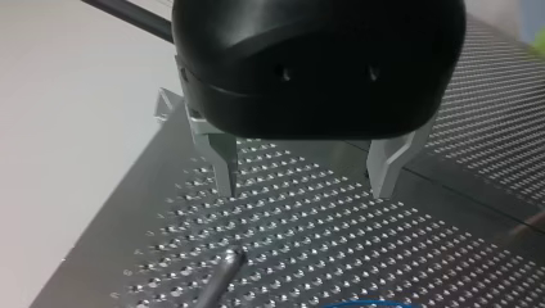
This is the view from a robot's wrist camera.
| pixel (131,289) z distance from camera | 0.317 m |
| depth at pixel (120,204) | 0.359 m |
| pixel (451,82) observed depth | 0.760 m |
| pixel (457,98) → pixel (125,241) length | 0.639 m |
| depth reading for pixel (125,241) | 0.340 m |
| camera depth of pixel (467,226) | 0.514 m |
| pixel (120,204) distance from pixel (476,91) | 0.704 m |
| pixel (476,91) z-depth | 0.775 m |
